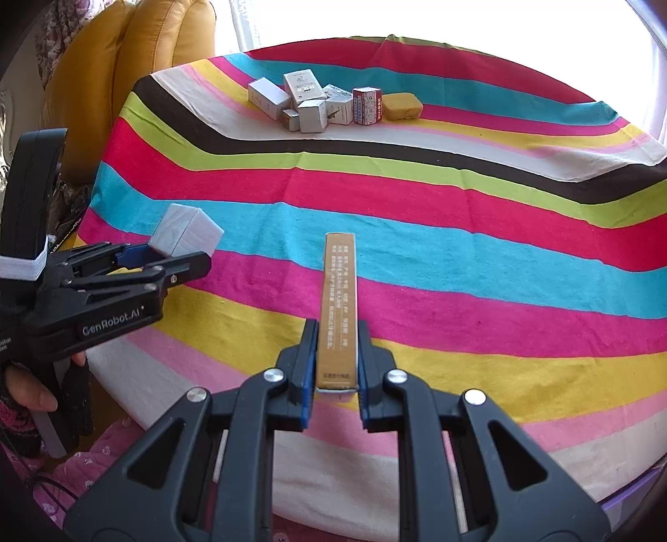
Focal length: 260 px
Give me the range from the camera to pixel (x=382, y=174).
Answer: approx. 274 millimeters
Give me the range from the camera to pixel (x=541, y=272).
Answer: approx. 178 millimeters
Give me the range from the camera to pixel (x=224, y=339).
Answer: approx. 164 millimeters
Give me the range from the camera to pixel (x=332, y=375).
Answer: approx. 91 millimeters
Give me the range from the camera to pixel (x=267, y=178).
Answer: approx. 286 millimeters
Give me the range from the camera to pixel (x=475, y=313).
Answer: approx. 162 millimeters
